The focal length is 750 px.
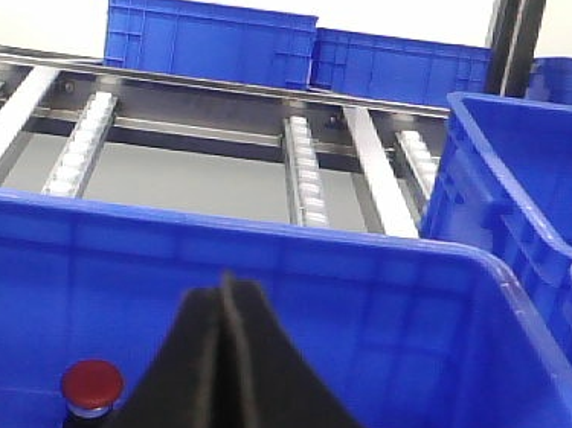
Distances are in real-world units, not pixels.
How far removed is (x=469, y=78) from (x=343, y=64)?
12.44 inches

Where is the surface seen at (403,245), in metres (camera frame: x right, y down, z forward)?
(0.077, 0.020, 0.513)

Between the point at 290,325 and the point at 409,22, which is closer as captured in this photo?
the point at 290,325

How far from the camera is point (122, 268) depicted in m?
0.50

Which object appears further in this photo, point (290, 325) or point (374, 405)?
point (374, 405)

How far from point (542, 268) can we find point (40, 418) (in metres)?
0.37

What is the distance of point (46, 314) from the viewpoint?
0.52m

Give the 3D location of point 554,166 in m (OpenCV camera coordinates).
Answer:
(0.293, -0.054, 0.866)

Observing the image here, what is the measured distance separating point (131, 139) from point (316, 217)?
0.38 meters

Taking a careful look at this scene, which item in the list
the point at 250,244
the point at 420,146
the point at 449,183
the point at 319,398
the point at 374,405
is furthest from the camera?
the point at 420,146

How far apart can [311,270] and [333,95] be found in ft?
2.47

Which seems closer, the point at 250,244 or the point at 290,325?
the point at 250,244

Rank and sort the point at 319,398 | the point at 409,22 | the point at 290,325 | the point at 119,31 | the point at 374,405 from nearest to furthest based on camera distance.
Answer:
the point at 319,398 < the point at 290,325 < the point at 374,405 < the point at 119,31 < the point at 409,22

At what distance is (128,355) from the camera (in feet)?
1.77

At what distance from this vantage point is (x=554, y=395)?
41.6 cm

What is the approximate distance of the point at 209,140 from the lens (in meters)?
1.15

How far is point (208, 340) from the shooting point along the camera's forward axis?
0.312 feet

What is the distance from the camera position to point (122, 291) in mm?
513

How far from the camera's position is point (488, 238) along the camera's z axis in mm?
667

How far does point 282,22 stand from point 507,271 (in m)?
1.09

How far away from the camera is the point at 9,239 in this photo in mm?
489

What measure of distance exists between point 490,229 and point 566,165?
10.08 inches

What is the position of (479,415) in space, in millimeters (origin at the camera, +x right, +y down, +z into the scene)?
(119, 124, 503)
